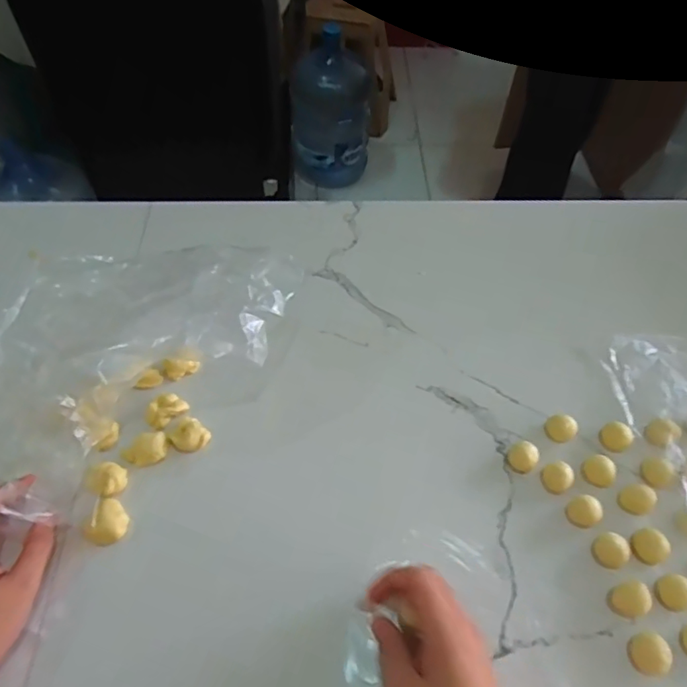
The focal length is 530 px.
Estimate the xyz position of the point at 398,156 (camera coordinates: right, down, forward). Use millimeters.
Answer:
(194, -664, 1886)

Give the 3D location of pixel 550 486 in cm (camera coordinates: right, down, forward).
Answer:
(17.6, 12.1, 45.1)

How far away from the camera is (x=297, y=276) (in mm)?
469

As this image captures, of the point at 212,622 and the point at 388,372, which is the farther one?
the point at 388,372

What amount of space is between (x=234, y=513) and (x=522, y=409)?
0.912 feet

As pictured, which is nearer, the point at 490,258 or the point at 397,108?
the point at 490,258

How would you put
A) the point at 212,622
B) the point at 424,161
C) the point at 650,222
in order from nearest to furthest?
the point at 212,622, the point at 650,222, the point at 424,161

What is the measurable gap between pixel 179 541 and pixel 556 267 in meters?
0.472

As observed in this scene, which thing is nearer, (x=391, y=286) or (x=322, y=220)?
(x=391, y=286)

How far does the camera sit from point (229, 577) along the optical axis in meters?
0.448

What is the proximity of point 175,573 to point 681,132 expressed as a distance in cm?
143.2

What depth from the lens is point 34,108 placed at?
127.3 cm

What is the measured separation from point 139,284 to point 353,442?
0.245 m

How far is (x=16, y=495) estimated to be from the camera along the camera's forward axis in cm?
40.8

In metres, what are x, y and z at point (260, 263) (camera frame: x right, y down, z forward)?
(-0.073, -0.071, 0.467)

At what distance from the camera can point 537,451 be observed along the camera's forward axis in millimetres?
455

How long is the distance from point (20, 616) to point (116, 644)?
0.238 ft

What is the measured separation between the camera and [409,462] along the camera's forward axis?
1.610 feet

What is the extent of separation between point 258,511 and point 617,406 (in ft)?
1.117

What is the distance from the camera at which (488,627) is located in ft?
1.299

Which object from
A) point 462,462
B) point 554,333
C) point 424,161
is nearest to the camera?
point 462,462

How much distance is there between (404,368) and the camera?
51.9 cm

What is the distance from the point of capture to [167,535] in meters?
0.444
